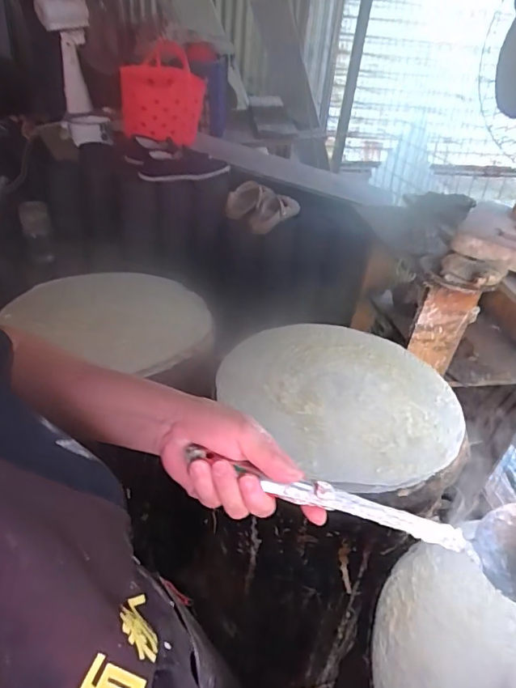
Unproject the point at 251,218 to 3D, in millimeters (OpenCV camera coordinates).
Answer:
(-17, -347, 1330)

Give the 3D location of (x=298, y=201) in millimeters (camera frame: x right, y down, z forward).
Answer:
(119, -424, 1431)

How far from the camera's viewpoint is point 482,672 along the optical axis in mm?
441

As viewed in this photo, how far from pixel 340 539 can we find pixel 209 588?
0.331 metres

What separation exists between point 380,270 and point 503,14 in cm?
180.9

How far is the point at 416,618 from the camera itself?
482 mm

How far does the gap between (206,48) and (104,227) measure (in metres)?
0.701

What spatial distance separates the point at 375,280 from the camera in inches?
53.43

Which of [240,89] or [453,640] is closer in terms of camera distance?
[453,640]

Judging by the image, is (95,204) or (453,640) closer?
(453,640)

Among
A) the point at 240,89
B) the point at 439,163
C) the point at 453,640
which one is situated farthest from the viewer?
the point at 240,89

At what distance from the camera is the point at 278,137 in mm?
1874

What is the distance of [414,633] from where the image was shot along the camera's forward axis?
18.46 inches

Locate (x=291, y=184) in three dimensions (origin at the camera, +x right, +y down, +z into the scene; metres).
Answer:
(0.106, -0.500, 1.517)

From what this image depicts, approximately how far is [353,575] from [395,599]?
0.208 metres

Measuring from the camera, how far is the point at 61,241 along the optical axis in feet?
4.571

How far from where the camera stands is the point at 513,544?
17.82 inches

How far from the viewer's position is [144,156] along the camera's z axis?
1.309 m

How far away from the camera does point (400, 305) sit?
132.3 cm

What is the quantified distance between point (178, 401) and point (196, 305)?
0.531 meters

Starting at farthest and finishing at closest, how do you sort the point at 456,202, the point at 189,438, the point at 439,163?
the point at 439,163
the point at 456,202
the point at 189,438

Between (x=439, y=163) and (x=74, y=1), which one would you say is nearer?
(x=74, y=1)
